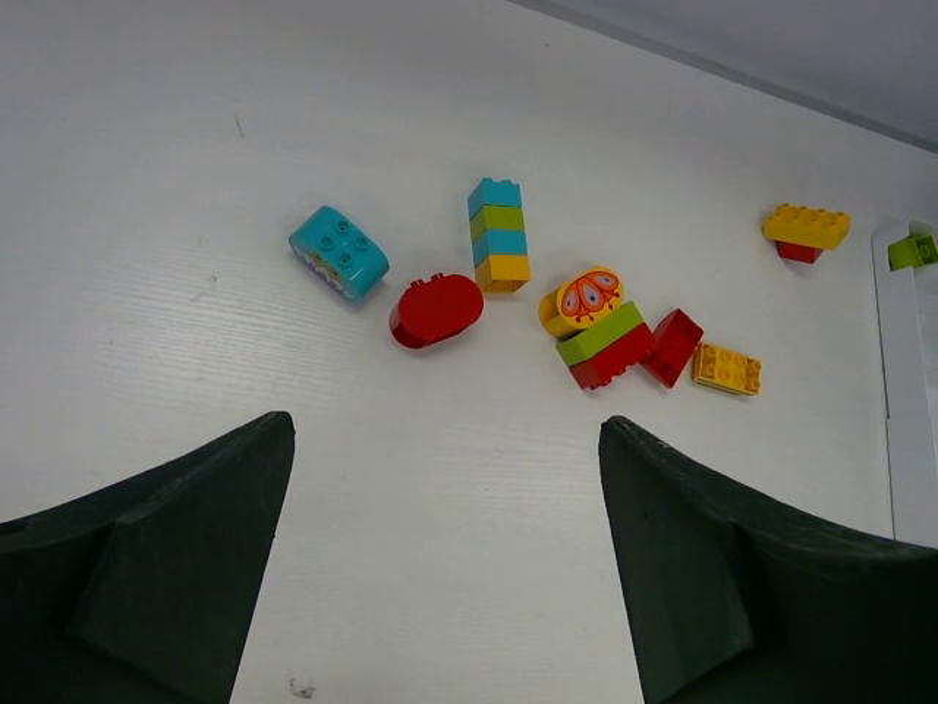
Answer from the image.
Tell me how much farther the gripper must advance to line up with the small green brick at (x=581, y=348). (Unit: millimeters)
195 mm
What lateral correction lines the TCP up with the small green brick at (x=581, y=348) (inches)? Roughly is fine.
right 4 in
